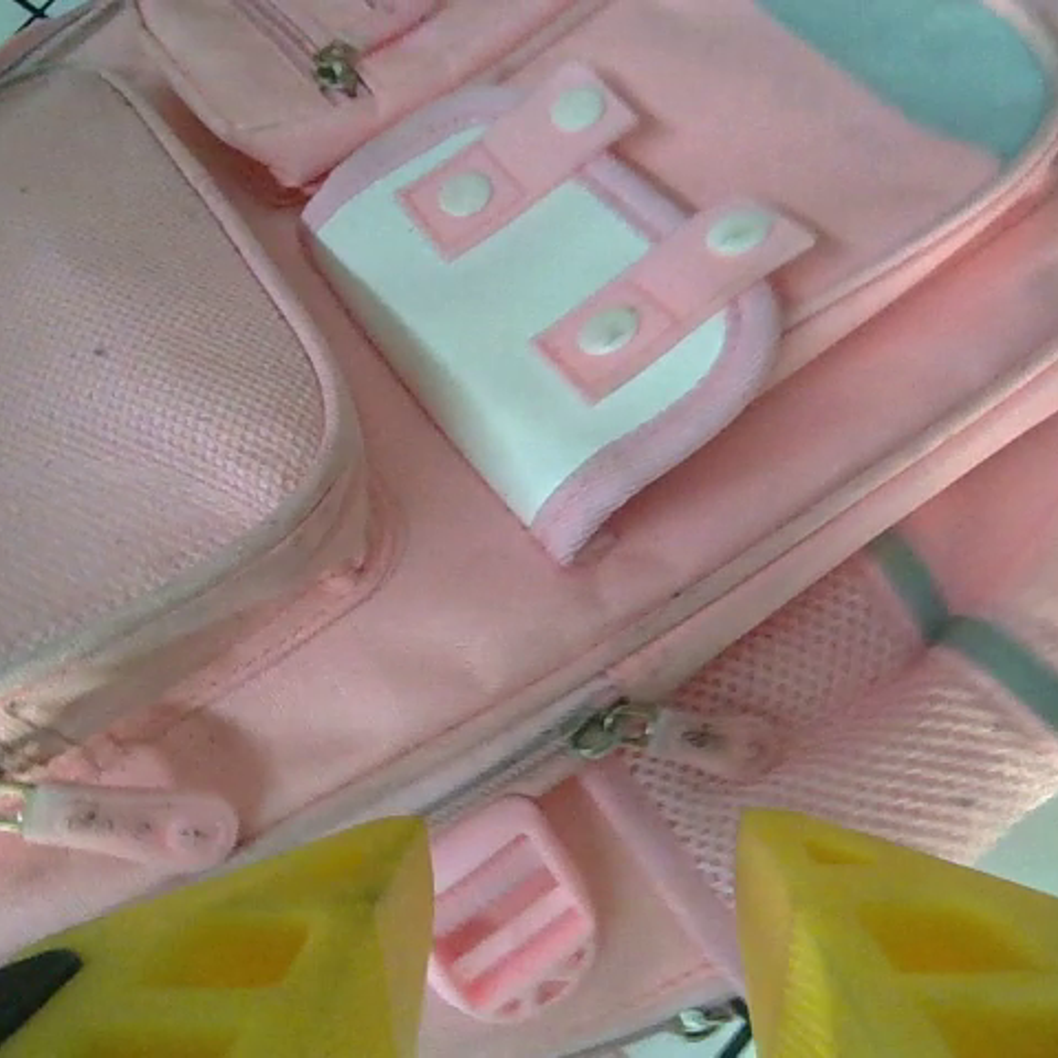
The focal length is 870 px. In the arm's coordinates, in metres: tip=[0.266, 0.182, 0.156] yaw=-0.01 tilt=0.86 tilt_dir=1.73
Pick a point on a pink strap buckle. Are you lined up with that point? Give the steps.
Pink strap buckle: pixel (508, 909)
Spot straight below the gripper: (661, 867)
Offset right in the picture ≈ -0.028 m
Offset up in the picture ≈ -0.006 m
Picture right, in the arm's axes = (cos(yaw), sin(yaw)) = (cos(-0.01), sin(-0.01)) = (1.000, -0.010)
Picture up, in the arm's axes = (-sin(yaw), cos(yaw)) = (0.010, 1.000)
Move = offset right × picture right + offset up × picture up = -0.028 × (1.000, -0.010) + (-0.006) × (0.010, 1.000) = (-0.028, -0.006) m
New position = tip + move = (0.266, 0.182) + (-0.028, -0.006) = (0.238, 0.176) m
Length of the move = √((-0.028)² + (-0.006)²) = 0.029 m
Lined up (within 0.02 m)? 0.029 ≥ 0.02, so no
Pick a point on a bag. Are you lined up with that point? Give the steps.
Bag: pixel (585, 331)
Spot straight below the gripper: (661, 867)
Offset right in the picture ≈ -0.007 m
Offset up in the picture ≈ 0.104 m
Picture right, in the arm's axes = (cos(yaw), sin(yaw)) = (cos(-0.01), sin(-0.01)) = (1.000, -0.010)
Picture up, in the arm's axes = (-sin(yaw), cos(yaw)) = (0.010, 1.000)
Move = offset right × picture right + offset up × picture up = -0.007 × (1.000, -0.010) + 0.104 × (0.010, 1.000) = (-0.006, 0.104) m
New position = tip + move = (0.266, 0.182) + (-0.006, 0.104) = (0.260, 0.286) m
Length of the move = √((-0.006)² + 0.104²) = 0.104 m
Lined up (within 0.02 m)? 0.104 ≥ 0.02, so no
